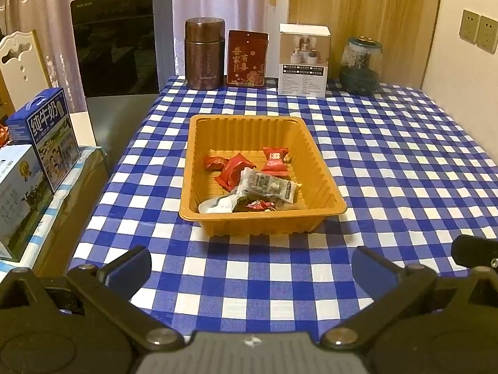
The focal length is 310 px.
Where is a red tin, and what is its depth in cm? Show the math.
Position in the image: (247, 57)
Opposite edges: (227, 58), (265, 60)
Size in pixels = sqrt((265 - 227)**2 + (60 - 58)**2) = 38 px
Actual size ~ 10.5 cm
Depth = focal length * actual size / size in pixels = 310 * 10.5 / 38 = 85.7 cm
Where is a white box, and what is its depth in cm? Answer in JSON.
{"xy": [303, 59], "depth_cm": 76.4}
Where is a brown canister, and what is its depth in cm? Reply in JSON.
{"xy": [205, 53], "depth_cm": 77.8}
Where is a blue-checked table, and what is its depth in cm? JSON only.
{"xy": [404, 168], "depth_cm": 56.8}
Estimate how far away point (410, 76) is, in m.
0.930
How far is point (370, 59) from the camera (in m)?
0.777
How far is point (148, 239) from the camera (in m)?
0.404
